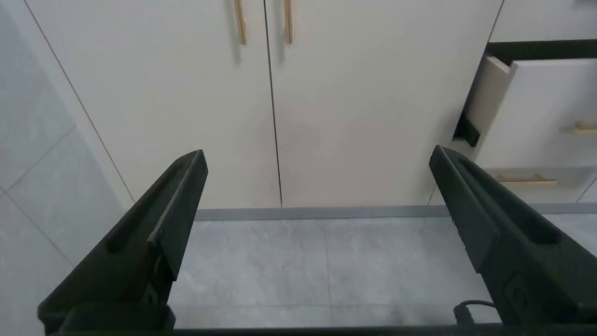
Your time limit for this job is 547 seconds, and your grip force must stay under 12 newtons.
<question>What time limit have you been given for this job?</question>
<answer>547 seconds</answer>
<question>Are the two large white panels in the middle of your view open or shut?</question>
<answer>Shut</answer>
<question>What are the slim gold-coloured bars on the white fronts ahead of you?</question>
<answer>Handles</answer>
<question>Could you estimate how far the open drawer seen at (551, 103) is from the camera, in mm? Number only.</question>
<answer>576</answer>
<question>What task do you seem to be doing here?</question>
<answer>You seem to be opening or closing a white drawer.</answer>
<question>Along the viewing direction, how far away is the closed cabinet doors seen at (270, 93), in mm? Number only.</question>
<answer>627</answer>
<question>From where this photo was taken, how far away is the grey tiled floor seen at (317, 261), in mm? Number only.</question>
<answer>870</answer>
